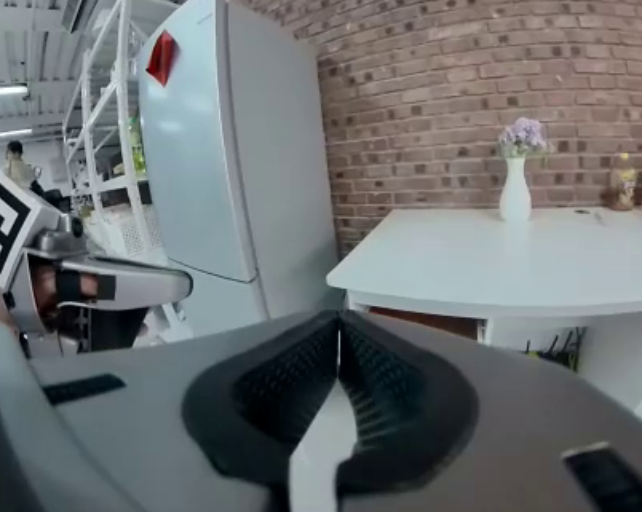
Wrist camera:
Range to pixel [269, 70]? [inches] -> Somewhere near 24.0 inches.
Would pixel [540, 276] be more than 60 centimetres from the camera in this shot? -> No
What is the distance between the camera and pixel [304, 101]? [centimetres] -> 79.4 centimetres from the camera.
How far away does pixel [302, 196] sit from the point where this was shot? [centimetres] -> It's 87.1 centimetres away.
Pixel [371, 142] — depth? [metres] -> 0.918 metres, roughly.
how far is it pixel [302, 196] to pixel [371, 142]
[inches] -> 15.0 inches
